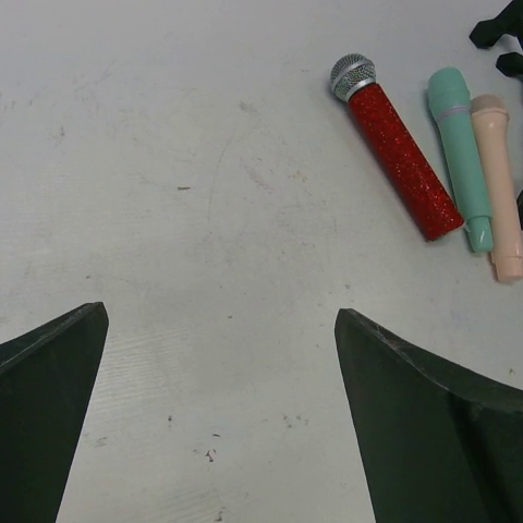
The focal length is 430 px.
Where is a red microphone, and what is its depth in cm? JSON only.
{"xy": [435, 213], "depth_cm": 43.8}
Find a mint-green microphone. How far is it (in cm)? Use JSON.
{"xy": [449, 95], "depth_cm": 50.4}
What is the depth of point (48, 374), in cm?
10.7
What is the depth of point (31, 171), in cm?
37.8
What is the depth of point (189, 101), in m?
0.450
